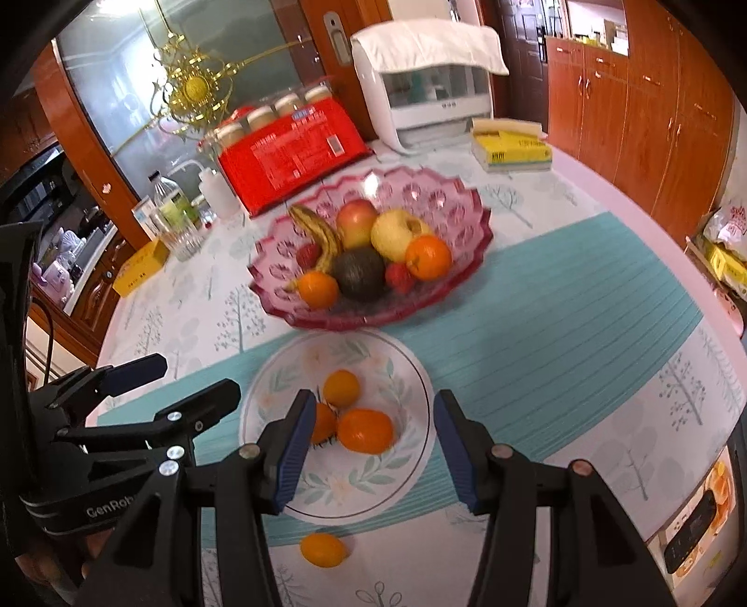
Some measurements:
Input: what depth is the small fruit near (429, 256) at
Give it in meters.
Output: It's 0.253 m away.
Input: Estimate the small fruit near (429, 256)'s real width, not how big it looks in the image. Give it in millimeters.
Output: Roughly 44 mm.
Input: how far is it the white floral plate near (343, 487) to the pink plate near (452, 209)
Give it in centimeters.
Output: 32.2 cm
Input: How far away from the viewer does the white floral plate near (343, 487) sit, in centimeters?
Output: Roughly 21.7 cm.
